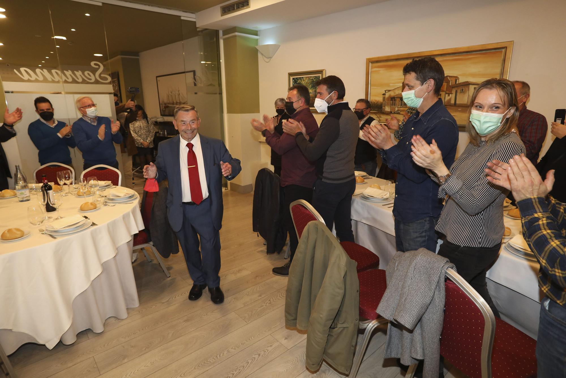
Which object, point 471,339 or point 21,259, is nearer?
point 471,339

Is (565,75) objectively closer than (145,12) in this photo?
Yes

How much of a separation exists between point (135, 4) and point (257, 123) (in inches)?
154

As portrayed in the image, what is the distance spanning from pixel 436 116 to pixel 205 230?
193 centimetres

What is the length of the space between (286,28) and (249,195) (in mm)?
3212

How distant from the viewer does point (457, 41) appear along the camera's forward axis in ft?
12.4

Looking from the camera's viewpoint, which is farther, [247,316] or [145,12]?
[145,12]

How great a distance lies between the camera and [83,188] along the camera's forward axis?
295 centimetres

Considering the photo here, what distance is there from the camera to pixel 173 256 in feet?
12.4

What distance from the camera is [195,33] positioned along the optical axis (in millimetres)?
6039

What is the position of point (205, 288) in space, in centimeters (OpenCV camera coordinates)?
(-76, 97, 311)

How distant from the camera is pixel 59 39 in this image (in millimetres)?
4488

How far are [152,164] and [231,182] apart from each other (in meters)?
4.31

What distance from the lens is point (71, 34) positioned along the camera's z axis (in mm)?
4594

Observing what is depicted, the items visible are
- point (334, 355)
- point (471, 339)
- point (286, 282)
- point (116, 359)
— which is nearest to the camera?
point (471, 339)

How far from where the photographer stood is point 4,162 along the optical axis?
13.4ft

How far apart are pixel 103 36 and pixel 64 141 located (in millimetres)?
1784

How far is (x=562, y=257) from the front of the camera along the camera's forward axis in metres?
1.04

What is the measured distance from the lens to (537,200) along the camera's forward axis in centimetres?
113

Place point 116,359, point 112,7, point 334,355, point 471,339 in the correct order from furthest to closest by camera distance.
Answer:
point 112,7
point 116,359
point 334,355
point 471,339

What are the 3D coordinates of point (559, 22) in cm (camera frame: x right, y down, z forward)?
(270, -162, 309)

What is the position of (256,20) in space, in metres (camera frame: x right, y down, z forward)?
(-0.46, -2.89, 5.45)

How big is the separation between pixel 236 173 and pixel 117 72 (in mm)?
8191
